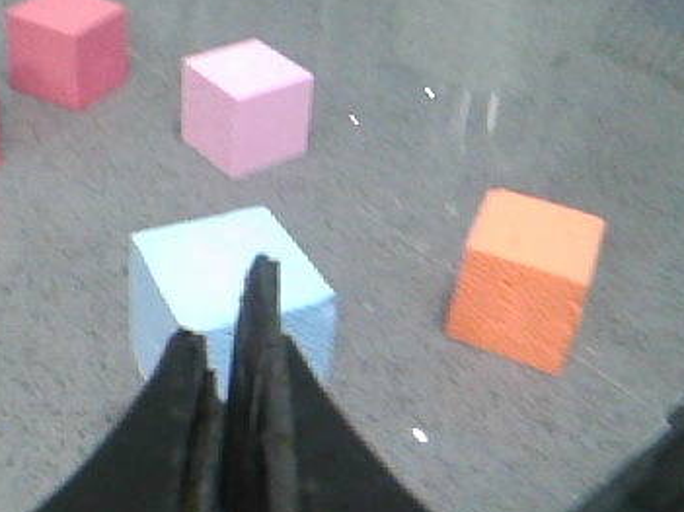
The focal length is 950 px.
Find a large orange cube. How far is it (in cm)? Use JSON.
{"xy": [532, 248], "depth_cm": 46.7}
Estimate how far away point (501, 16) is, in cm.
84.6
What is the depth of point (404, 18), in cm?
83.5
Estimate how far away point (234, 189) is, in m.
0.598
